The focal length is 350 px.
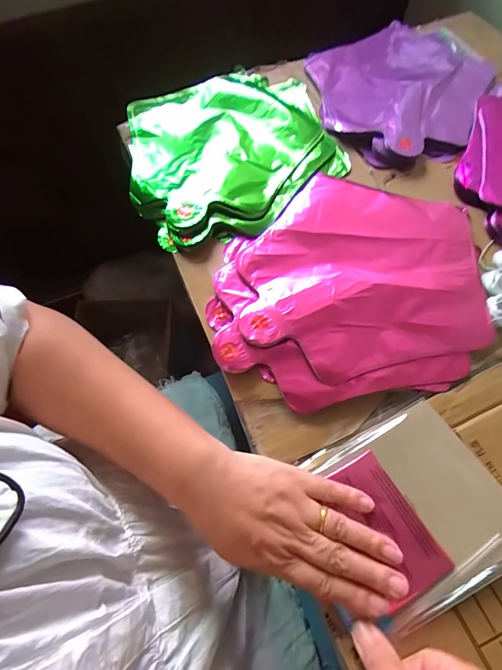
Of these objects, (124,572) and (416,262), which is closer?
(124,572)

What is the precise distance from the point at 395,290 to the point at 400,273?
1.9 cm

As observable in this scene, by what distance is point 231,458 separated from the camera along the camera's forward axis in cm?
27.2

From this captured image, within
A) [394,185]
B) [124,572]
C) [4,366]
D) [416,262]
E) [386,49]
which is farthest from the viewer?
[386,49]

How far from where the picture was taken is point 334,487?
0.873ft

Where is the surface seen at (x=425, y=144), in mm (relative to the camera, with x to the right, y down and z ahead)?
(210, -229, 417)

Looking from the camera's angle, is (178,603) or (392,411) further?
(392,411)

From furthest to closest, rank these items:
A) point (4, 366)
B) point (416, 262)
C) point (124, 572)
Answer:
point (416, 262), point (4, 366), point (124, 572)

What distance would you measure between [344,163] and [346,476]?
0.349 metres

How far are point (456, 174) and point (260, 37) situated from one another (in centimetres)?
77.8

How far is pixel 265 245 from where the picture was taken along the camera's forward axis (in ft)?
1.186

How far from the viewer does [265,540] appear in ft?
0.813

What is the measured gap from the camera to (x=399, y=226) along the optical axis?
0.365m

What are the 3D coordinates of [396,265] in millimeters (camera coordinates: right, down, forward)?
(145, -69, 345)

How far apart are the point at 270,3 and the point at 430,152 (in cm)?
71.0

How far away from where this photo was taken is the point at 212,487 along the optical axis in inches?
9.97

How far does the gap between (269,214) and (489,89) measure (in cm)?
37.2

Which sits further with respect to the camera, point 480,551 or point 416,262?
point 416,262

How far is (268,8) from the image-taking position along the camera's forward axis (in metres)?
0.824

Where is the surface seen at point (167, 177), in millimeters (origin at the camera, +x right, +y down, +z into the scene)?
(-99, -186, 411)

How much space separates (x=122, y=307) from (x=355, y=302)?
695mm

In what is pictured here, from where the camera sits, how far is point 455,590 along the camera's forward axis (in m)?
0.244

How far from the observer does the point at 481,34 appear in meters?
0.531
